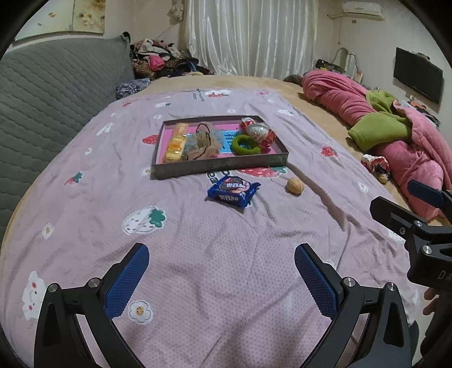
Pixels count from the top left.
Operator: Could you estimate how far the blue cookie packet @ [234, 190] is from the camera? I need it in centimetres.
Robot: approximately 29.0 centimetres
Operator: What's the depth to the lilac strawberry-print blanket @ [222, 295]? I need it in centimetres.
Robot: approximately 18.3 centimetres
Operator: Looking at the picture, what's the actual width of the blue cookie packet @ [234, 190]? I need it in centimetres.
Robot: approximately 7.2 centimetres
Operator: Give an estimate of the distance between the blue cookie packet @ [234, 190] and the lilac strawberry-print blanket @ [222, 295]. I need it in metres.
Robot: approximately 0.166 metres
